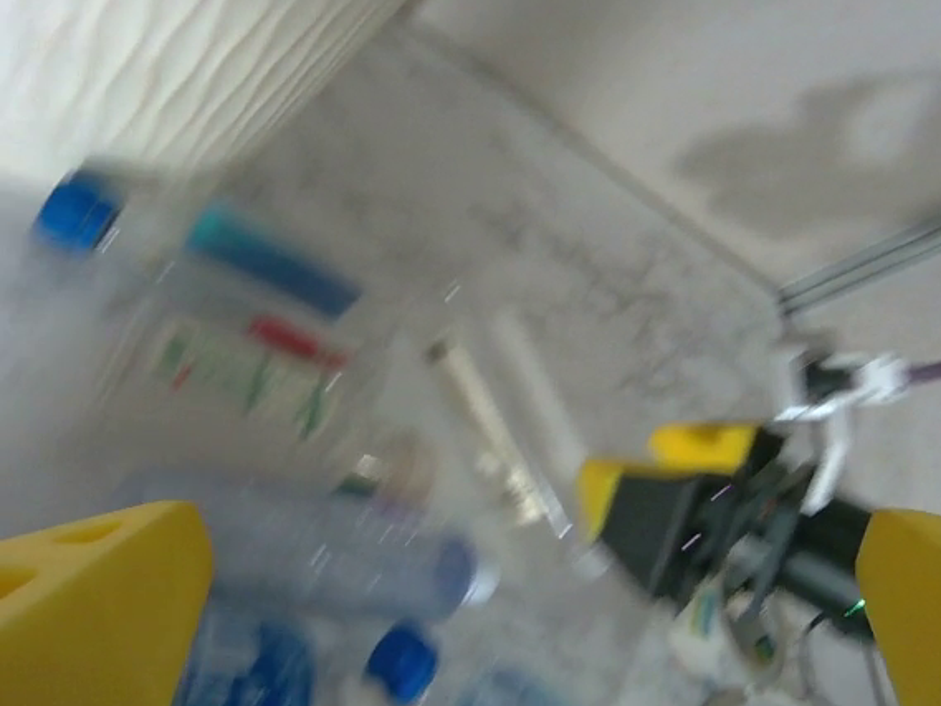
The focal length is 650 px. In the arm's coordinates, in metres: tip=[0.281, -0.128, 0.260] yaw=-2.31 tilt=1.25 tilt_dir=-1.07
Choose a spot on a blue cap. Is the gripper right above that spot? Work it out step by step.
Blue cap: pixel (402, 662)
Spot straight below the gripper: (83, 673)
Gap right in the picture ≈ 0.115 m
Gap up in the picture ≈ 0.012 m
Picture right, in the arm's axes = (cos(yaw), sin(yaw)) = (cos(-2.31), sin(-2.31)) = (-0.674, -0.739)
Picture up, in the arm's axes = (-sin(yaw), cos(yaw)) = (0.739, -0.674)
Move = gap right × picture right + gap up × picture up = 0.115 × (-0.674, -0.739) + 0.012 × (0.739, -0.674) = (-0.069, -0.093) m
New position = tip + move = (0.281, -0.128) + (-0.069, -0.093) = (0.212, -0.221) m
Distance to move = √((-0.069)² + (-0.093)²) = 0.116 m
Lined up (within 0.02 m)? 0.116 ≥ 0.02, so no
